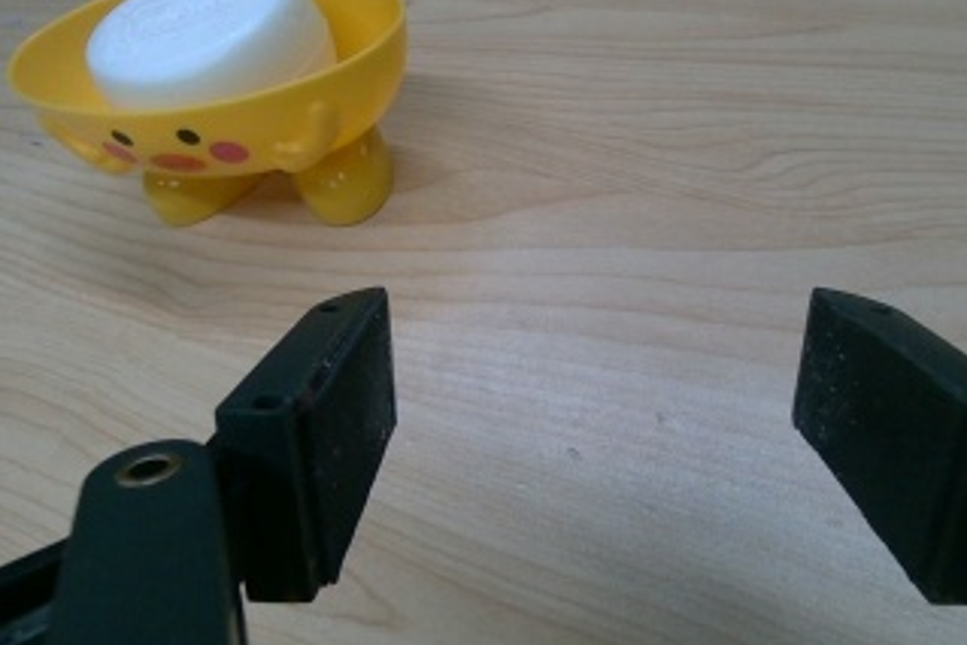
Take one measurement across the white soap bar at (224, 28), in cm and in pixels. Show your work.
Actual size ~ 6.2 cm
Edge pixels: (88, 66), (314, 4)
Size in the image = sqrt((314 - 88)**2 + (66 - 4)**2) = 234 px
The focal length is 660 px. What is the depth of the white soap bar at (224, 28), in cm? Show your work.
Distance from the camera = focal length * actual size / size in the image = 660 * 6.2 / 234 = 17.5 cm
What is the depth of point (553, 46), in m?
0.26
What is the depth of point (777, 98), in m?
0.22
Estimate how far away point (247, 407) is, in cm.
6.9
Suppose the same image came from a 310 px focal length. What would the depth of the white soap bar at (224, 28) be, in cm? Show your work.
Distance from the camera = focal length * actual size / size in the image = 310 * 6.2 / 234 = 8.2 cm
